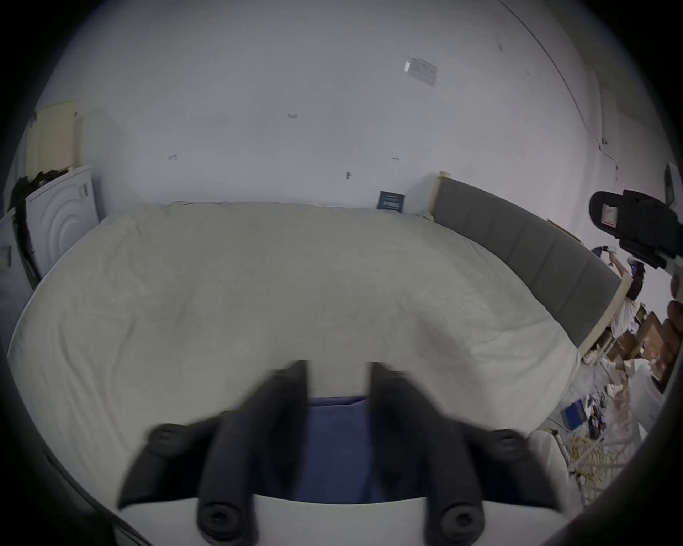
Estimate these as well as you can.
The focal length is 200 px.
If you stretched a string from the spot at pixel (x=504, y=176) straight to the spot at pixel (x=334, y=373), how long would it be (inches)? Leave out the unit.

80.6

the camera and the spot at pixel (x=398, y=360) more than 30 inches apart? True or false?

False.

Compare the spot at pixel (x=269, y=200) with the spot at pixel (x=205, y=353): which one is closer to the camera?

spot at pixel (x=205, y=353)

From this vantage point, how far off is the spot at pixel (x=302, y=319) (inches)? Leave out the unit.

14.2

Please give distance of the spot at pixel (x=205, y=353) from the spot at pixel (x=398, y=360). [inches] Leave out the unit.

12.6

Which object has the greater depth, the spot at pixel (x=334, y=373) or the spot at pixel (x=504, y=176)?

spot at pixel (x=504, y=176)

